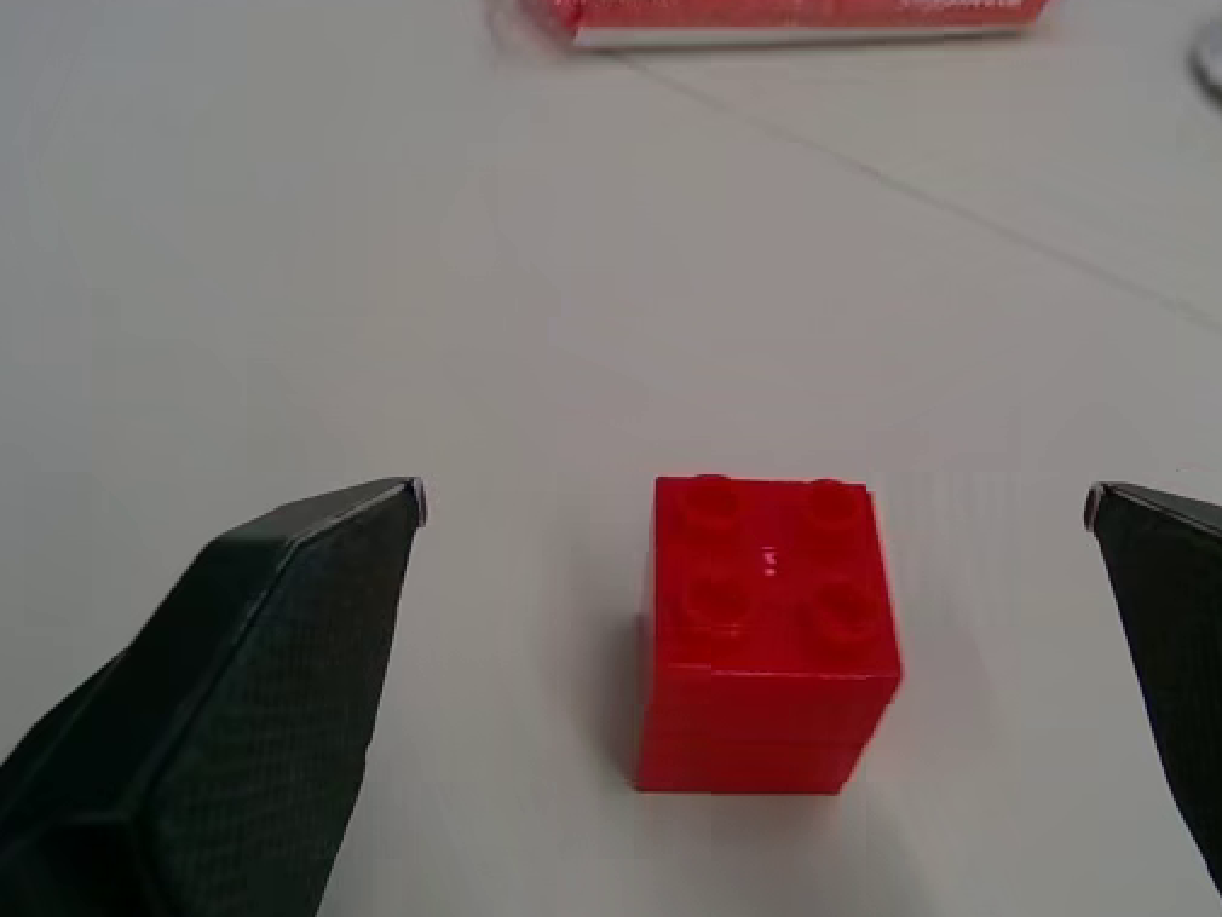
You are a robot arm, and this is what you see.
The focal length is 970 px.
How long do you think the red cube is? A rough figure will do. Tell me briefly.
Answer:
Lengthwise, the red cube comes in at around 46 mm.
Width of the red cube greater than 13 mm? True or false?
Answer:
true
